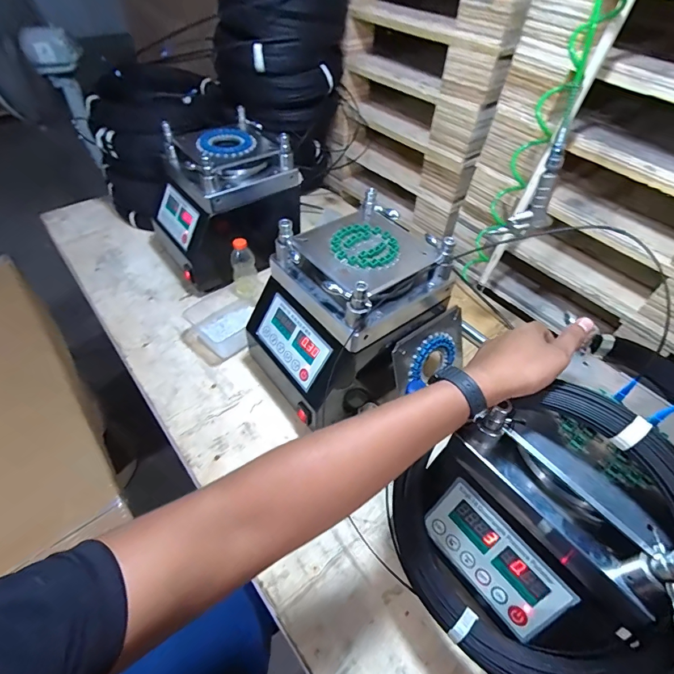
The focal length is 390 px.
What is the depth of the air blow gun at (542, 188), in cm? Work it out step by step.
Edge pixels: (567, 128), (497, 234)
Actual size ≈ 19.9 cm
Size in the image = √((567 - 497)² + (234 - 128)²) = 127 px
Distance from the camera = focal length · actual size / size in the image = 390 · 19.9 / 127 = 61.1 cm
